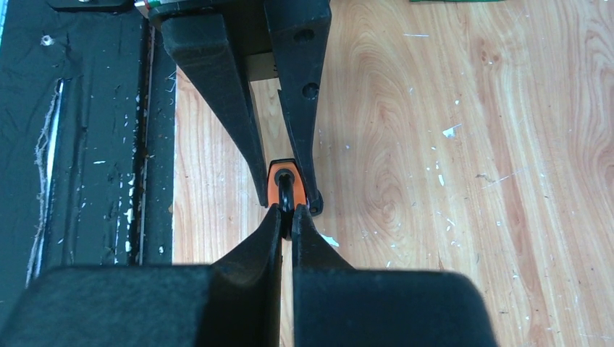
Distance between pixel (397, 26) and pixel (568, 45) please
[millimeters] Roughly is fine. roughly 155 millimeters
How far is it from pixel (547, 210) over to pixel (584, 164) (millimeters)? Roughly is fine. Approximately 53 millimeters.
Tell me if pixel (568, 45) is beyond 200 millimeters from the camera. Yes.
the depth at pixel (547, 210) (millimeters)? Roughly is fine. Pixel (547, 210) sits about 243 millimeters away.
From this vantage point, how far off is pixel (461, 125) (millimeters)? Roughly is fine. Pixel (461, 125) sits about 258 millimeters away.
What's the range from the camera to pixel (397, 26) (millimeters)? Roughly is fine. Roughly 278 millimeters from the viewpoint.
